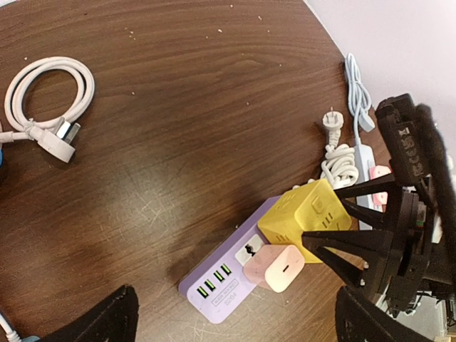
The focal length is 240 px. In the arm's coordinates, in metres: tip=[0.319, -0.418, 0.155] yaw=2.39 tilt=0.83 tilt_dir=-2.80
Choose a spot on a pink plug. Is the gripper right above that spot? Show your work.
Pink plug: pixel (274, 266)
Spot straight below the gripper: (169, 270)
Offset right in the picture ≈ 0.075 m
Offset up in the picture ≈ 0.008 m
Picture right, in the arm's axes = (cos(yaw), sin(yaw)) = (cos(2.39), sin(2.39)) = (-0.731, 0.683)
Picture up, in the arm's axes = (-sin(yaw), cos(yaw)) = (-0.683, -0.731)
Move = offset right × picture right + offset up × picture up = 0.075 × (-0.731, 0.683) + 0.008 × (-0.683, -0.731) = (-0.060, 0.045) m
New position = tip + move = (0.319, -0.418) + (-0.060, 0.045) = (0.259, -0.373) m
Length of the move = √((-0.060)² + 0.045²) = 0.075 m
Lined up (within 0.02 m)? 0.075 ≥ 0.02, so no
